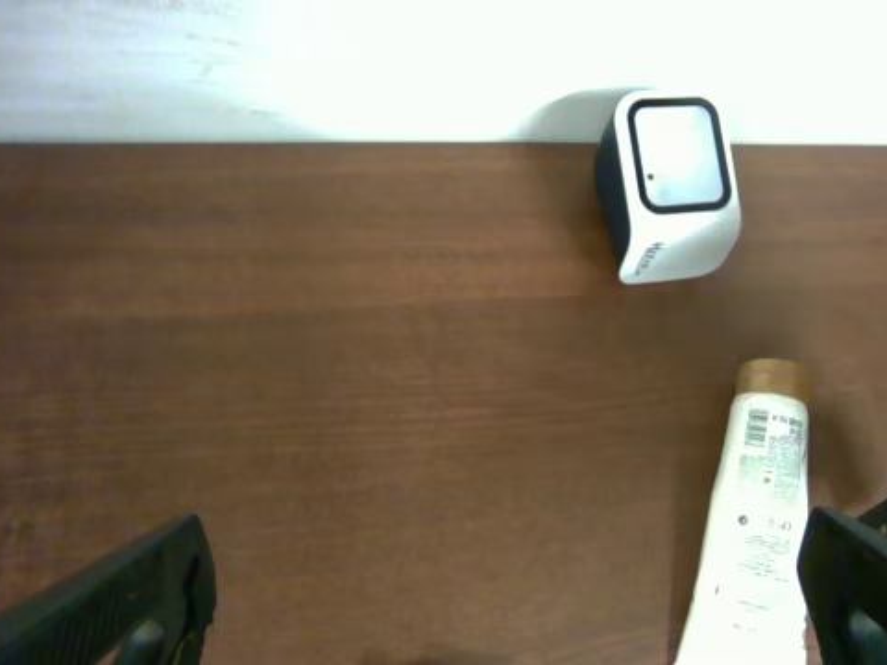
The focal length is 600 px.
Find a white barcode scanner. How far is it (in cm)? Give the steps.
Pixel: (666, 185)
Edges: (649, 91), (683, 278)
Apparent size = √((683 - 649)² + (278 - 91)²) = 190 px
Actual size ≈ 14.6 cm
Distance = focal length × actual size / apparent size = 600 × 14.6 / 190 = 46.1 cm
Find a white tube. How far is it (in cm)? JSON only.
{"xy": [743, 627], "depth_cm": 35.6}
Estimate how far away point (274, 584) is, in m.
0.356
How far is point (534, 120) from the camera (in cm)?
50.8
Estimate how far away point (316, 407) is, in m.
0.404
